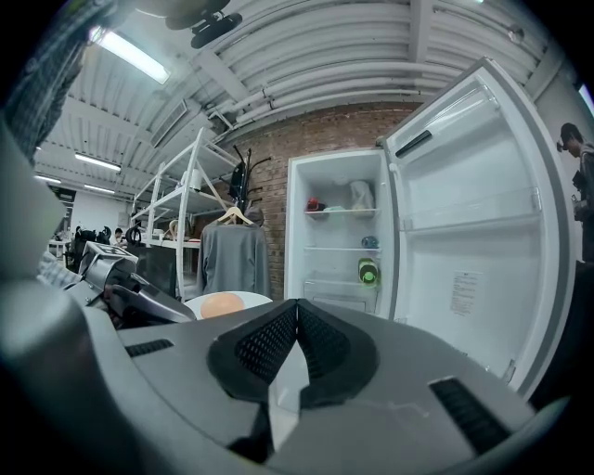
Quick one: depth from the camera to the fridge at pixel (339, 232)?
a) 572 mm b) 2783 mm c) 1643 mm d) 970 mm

d)

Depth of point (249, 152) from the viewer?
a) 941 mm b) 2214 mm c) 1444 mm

a)

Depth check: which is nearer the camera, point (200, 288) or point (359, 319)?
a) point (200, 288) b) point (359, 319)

b)

